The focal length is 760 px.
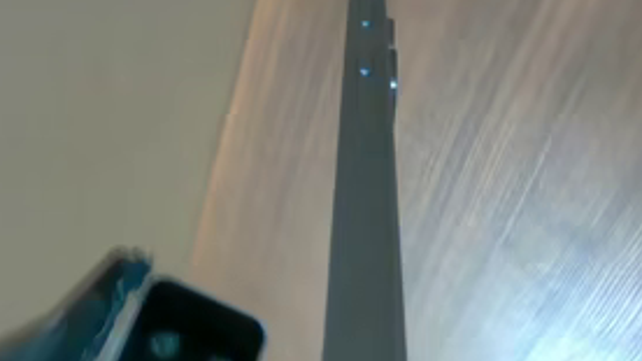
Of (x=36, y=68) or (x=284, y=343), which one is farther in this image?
(x=284, y=343)

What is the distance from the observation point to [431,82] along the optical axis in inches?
18.81

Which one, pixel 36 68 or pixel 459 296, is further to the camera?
pixel 36 68

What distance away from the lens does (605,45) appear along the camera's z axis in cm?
38.3

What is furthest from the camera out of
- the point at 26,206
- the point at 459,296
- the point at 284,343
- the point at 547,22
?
the point at 284,343

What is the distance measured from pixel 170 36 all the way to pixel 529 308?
328mm

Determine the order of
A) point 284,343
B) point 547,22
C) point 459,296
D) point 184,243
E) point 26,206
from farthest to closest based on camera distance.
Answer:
point 184,243 > point 284,343 > point 26,206 > point 459,296 > point 547,22

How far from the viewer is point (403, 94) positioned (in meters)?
0.497

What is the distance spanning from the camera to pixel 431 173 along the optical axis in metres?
0.487

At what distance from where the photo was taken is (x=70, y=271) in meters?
0.661

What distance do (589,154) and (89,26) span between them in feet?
1.128

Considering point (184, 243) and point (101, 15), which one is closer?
point (101, 15)

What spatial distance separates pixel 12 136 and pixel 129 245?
6.72 inches

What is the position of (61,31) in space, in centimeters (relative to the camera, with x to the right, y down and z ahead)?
(-17.3, -9.9, 52.3)

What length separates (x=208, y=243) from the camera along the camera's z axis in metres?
0.718

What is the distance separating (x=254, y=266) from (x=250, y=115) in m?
0.132

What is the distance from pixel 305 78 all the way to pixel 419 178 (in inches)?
5.25

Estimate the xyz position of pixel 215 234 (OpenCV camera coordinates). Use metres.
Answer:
(-0.097, 0.050, 0.705)

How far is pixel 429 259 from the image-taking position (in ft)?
1.633

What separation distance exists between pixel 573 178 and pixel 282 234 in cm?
27.8

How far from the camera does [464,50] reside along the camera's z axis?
1.493ft

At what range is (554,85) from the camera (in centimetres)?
40.9

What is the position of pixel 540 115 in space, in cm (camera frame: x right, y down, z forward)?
(12.3, -3.6, 41.9)
